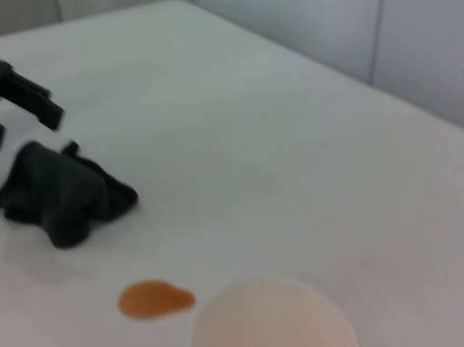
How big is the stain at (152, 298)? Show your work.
Real size ≈ 4.8 cm
Edge pixels: (118, 306), (191, 291)
Size in the image = √((191 − 118)² + (306 − 291)²) = 75 px
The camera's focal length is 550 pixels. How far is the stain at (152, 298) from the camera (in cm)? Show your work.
Depth = focal length × real size ÷ size in the image = 550 × 4.8 ÷ 75 = 35.2 cm
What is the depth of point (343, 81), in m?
0.61
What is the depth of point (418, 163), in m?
0.48
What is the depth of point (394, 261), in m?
0.38
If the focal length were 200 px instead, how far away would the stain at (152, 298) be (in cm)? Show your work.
Depth = focal length × real size ÷ size in the image = 200 × 4.8 ÷ 75 = 12.8 cm
